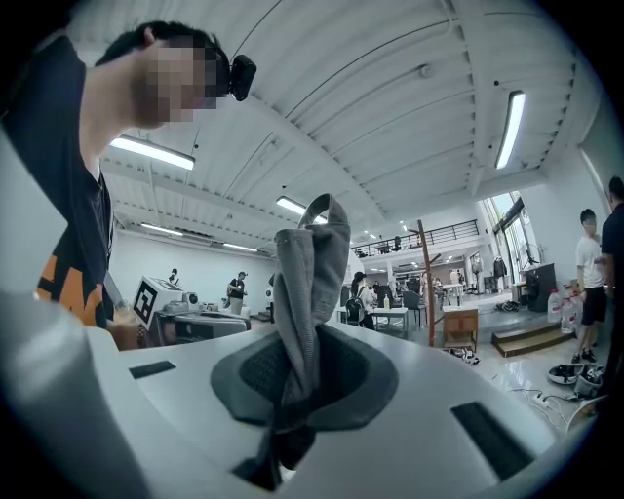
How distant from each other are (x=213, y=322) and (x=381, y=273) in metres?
7.005

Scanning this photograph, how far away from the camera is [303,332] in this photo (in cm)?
8.7

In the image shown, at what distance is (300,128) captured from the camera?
132.2 centimetres

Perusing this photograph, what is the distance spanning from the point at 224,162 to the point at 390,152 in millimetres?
2203

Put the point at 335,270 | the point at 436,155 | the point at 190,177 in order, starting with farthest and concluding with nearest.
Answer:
the point at 190,177 → the point at 436,155 → the point at 335,270

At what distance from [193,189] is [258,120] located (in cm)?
185.6

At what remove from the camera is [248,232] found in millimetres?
4228

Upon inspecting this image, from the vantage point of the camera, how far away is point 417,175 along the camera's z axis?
1.923 metres

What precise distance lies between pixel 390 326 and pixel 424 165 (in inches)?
124.77

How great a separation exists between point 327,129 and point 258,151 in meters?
0.856

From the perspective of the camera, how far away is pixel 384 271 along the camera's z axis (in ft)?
20.374

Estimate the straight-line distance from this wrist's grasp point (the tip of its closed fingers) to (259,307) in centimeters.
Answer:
591.1

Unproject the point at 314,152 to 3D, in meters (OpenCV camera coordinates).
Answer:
(0.035, -1.091, 1.533)

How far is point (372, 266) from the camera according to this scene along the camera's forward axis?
632.7 cm

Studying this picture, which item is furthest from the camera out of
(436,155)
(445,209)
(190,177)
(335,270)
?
(445,209)

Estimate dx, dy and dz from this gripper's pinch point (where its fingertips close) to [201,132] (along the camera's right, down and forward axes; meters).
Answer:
(-1.220, -1.335, 1.052)

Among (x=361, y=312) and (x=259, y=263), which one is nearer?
(x=361, y=312)

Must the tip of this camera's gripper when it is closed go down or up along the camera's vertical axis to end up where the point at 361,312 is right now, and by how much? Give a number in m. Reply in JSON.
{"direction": "down", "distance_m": 1.009}

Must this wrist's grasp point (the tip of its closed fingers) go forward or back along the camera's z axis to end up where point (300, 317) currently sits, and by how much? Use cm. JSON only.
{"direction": "back", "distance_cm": 1.8}

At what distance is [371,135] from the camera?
1378 mm

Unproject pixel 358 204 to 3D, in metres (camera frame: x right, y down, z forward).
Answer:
(0.948, -0.864, 2.841)

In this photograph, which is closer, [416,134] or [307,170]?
[416,134]

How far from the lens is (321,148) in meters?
1.583

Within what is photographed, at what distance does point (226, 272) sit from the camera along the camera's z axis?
4.558m

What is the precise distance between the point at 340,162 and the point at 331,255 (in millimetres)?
2088

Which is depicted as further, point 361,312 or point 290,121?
point 361,312

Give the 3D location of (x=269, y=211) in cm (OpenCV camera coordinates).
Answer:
(-92.2, -77.0, 313.6)
